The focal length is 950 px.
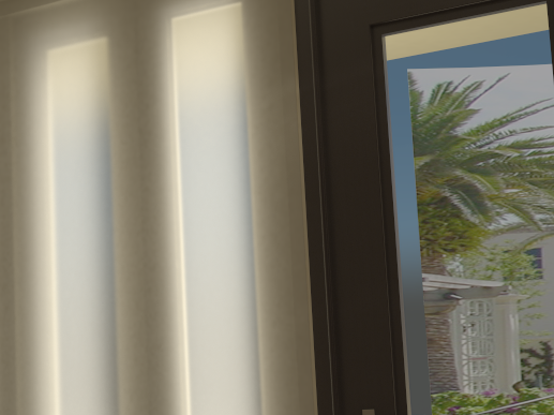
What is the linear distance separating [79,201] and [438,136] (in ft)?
4.09

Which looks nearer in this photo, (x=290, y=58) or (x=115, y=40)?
(x=290, y=58)

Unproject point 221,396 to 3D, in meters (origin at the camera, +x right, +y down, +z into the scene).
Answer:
(-0.16, 0.56, 2.86)

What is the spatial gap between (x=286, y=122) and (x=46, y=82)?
3.18ft

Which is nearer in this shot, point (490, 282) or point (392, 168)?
point (490, 282)

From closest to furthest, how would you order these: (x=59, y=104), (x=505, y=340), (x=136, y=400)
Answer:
(x=505, y=340) → (x=136, y=400) → (x=59, y=104)

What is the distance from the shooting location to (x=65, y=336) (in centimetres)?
318

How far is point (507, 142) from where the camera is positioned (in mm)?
2533

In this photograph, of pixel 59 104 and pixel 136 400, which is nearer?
pixel 136 400

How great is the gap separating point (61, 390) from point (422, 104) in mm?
1508

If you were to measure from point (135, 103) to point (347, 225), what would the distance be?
851 millimetres

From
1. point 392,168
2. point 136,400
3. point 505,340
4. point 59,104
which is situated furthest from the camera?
point 59,104

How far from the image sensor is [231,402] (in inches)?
112

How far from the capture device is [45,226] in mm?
3267

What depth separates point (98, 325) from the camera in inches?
123

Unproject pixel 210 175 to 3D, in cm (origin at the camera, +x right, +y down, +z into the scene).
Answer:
(-20, -10, 294)

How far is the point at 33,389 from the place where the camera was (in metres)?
3.24

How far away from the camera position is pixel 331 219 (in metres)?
2.76

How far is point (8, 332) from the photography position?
10.9 feet

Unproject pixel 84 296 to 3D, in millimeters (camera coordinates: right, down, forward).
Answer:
(-621, 288, 3157)

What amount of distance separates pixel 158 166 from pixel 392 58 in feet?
2.72

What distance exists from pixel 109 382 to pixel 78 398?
0.14 m

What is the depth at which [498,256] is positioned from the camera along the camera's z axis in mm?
2521
